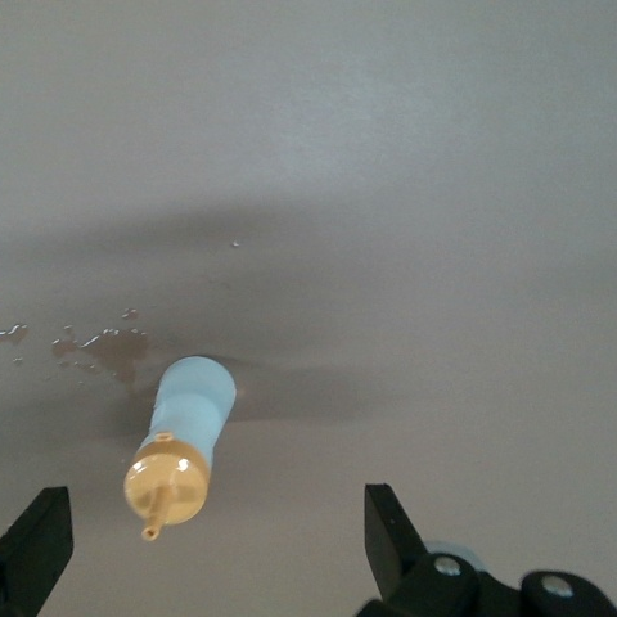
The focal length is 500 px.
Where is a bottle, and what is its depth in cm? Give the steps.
Pixel: (167, 476)
Endpoints: (145, 438), (211, 460)
Span in pixels = √((211 − 145)² + (460 − 438)²) = 70 px
Actual span ≈ 4.8 cm
Distance from the camera = focal length × actual span / span in pixels = 500 × 4.8 / 70 = 34.3 cm
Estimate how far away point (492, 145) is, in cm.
40.9
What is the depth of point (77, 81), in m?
0.41
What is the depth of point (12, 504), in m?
0.51
